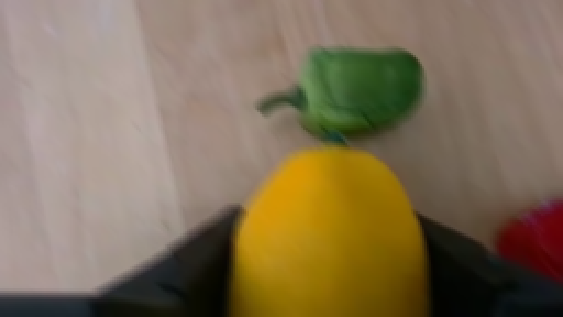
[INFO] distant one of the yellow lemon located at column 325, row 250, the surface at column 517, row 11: The surface at column 517, row 11
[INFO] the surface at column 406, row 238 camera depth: 7.3 cm
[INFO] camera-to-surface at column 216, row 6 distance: 12.1 cm
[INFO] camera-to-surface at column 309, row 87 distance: 9.2 cm
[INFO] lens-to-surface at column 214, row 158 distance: 11.4 cm
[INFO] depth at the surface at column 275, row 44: 11.8 cm
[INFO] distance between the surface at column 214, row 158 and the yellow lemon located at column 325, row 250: 5.8 cm
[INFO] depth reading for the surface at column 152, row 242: 11.2 cm
